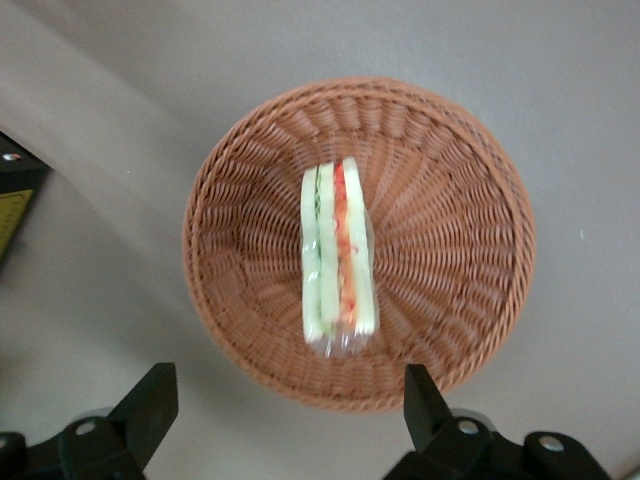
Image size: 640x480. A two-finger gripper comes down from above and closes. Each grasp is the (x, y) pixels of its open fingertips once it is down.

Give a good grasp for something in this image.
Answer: [[281, 286], [395, 278]]

